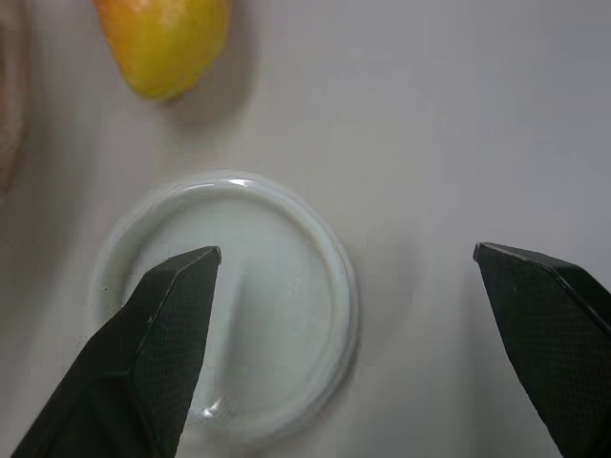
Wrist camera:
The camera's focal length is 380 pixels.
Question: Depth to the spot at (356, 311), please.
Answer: 5 in.

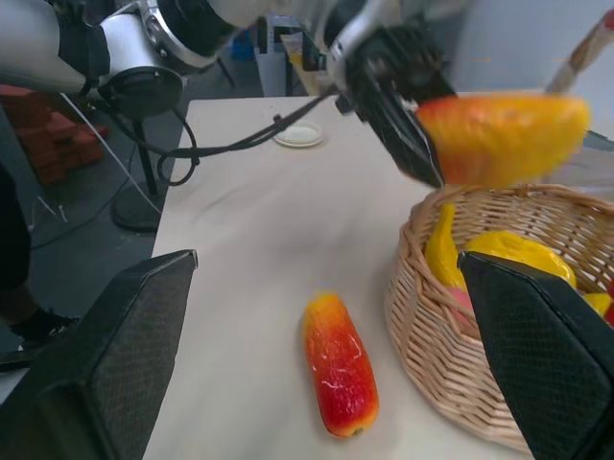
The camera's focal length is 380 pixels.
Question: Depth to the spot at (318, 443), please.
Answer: 10 in.

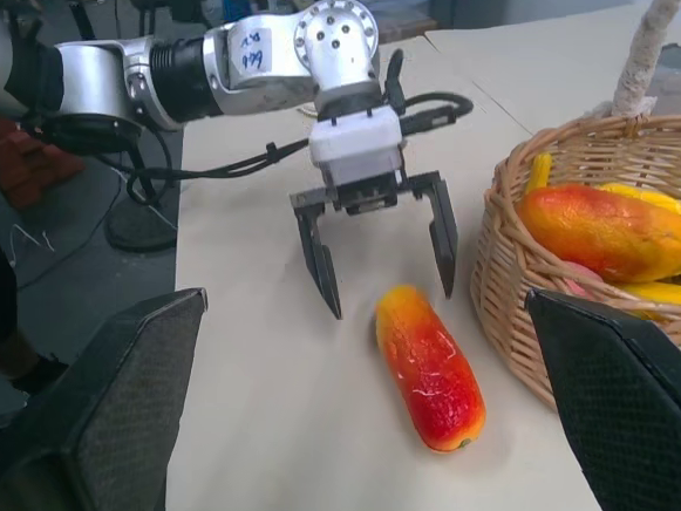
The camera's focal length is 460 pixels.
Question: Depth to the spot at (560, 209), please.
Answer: 11 in.

